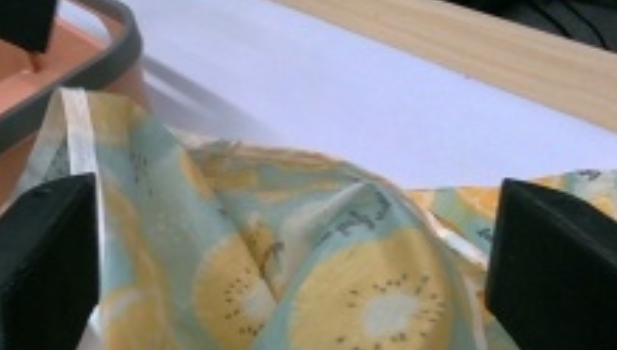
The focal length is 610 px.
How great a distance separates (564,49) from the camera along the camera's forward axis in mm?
428

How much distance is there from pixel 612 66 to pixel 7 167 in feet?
1.20

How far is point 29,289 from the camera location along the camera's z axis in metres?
0.07

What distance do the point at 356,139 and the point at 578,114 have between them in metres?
0.14

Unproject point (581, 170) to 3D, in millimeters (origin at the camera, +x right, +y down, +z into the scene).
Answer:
(133, -2, 320)

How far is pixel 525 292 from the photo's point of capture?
9.0cm

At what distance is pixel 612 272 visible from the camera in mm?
74

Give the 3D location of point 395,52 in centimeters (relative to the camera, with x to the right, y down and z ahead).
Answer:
(5.5, -8.0, 40.9)

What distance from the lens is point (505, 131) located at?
346mm

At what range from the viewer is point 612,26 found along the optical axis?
5.403ft

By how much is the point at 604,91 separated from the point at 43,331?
1.275ft

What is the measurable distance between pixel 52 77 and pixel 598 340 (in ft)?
1.33

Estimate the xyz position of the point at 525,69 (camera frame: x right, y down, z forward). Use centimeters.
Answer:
(13.9, -6.9, 41.7)

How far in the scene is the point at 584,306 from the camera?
79 mm

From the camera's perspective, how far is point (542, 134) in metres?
0.34

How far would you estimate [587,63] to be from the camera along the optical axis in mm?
415
